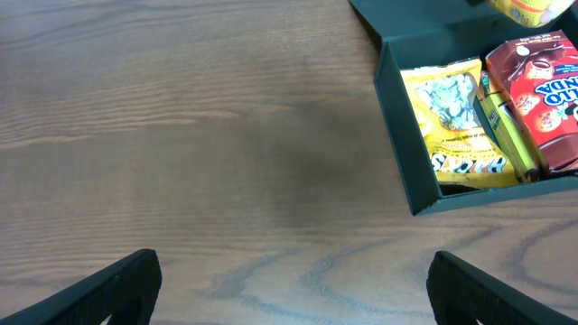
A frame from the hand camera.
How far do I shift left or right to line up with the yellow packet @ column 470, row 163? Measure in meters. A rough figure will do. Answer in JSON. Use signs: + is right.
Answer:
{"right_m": 0.19}
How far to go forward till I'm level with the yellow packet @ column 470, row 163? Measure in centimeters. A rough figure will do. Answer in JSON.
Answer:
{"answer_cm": 20}
